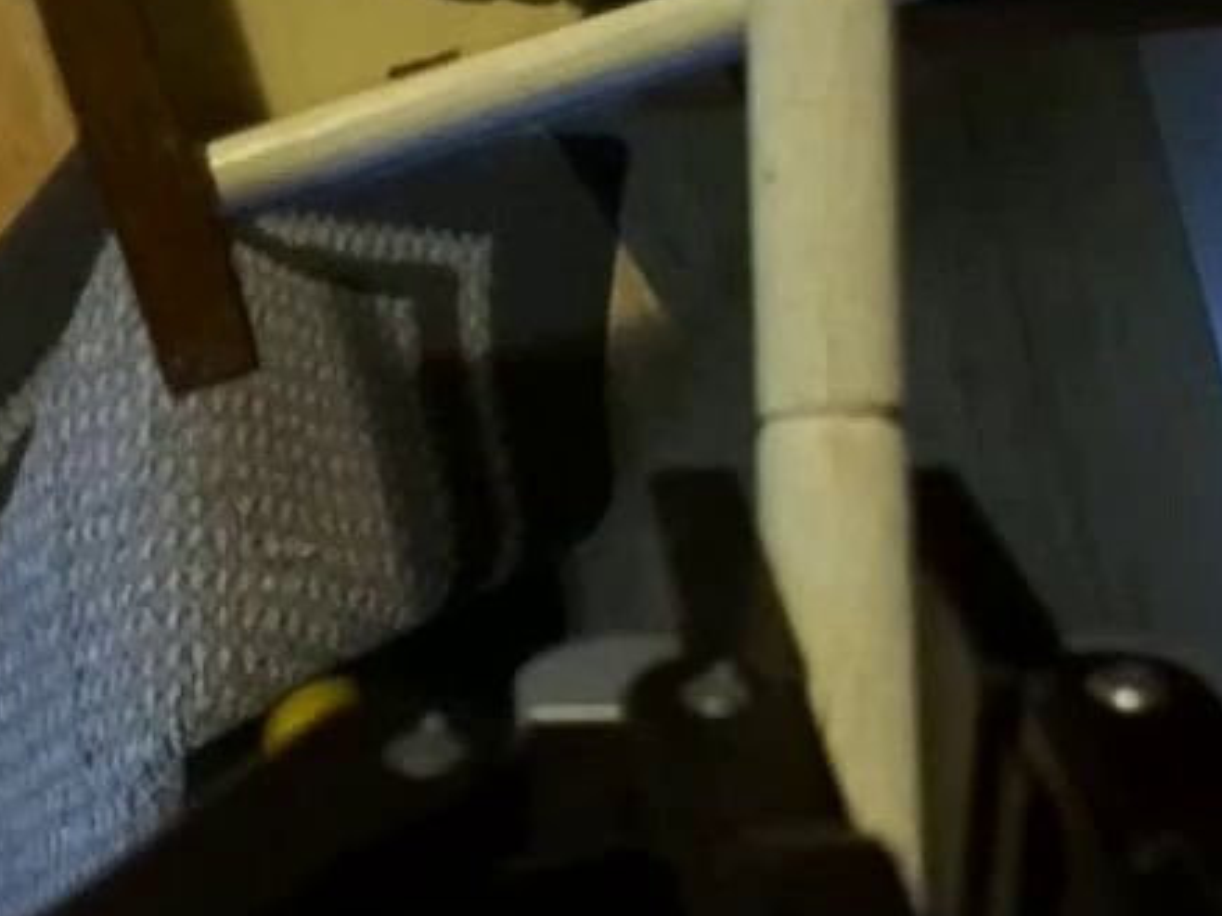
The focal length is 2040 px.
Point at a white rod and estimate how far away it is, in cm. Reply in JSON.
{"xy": [828, 282], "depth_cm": 15.6}
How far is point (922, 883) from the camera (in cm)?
14.4
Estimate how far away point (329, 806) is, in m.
0.115
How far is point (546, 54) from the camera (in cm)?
35.1
